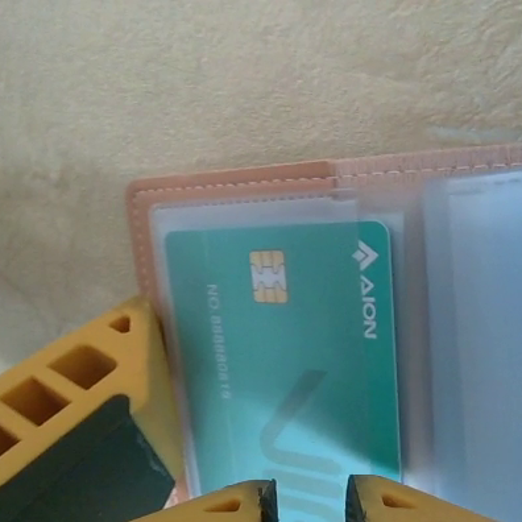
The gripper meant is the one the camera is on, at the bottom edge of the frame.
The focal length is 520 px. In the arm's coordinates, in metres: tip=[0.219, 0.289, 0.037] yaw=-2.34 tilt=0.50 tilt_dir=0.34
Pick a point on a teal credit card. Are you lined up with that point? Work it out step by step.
Teal credit card: pixel (285, 343)
Spot straight below the gripper: (355, 450)
Offset right in the picture ≈ -0.016 m
Offset up in the picture ≈ 0.022 m
Picture right, in the arm's axes = (cos(yaw), sin(yaw)) = (cos(-2.34), sin(-2.34)) = (-0.696, -0.718)
Picture up, in the arm's axes = (-sin(yaw), cos(yaw)) = (0.718, -0.696)
Move = offset right · picture right + offset up · picture up = -0.016 · (-0.696, -0.718) + 0.022 · (0.718, -0.696) = (0.027, -0.004) m
Goal = tip + move = (0.219, 0.289) + (0.027, -0.004) = (0.246, 0.285) m
Distance to move = √(0.027² + (-0.004)²) = 0.027 m
Lined up (within 0.02 m)? 0.027 ≥ 0.02, so no
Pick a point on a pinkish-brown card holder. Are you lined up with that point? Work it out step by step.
Pinkish-brown card holder: pixel (285, 173)
Spot straight below the gripper: (355, 450)
Offset right in the picture ≈ -0.019 m
Offset up in the picture ≈ 0.057 m
Picture right, in the arm's axes = (cos(yaw), sin(yaw)) = (cos(-2.34), sin(-2.34)) = (-0.696, -0.718)
Picture up, in the arm's axes = (-sin(yaw), cos(yaw)) = (0.718, -0.696)
Move = offset right · picture right + offset up · picture up = -0.019 · (-0.696, -0.718) + 0.057 · (0.718, -0.696) = (0.054, -0.026) m
Goal = tip + move = (0.219, 0.289) + (0.054, -0.026) = (0.273, 0.263) m
Distance to move = √(0.054² + (-0.026)²) = 0.060 m
Lined up (within 0.02 m)? 0.060 ≥ 0.02, so no
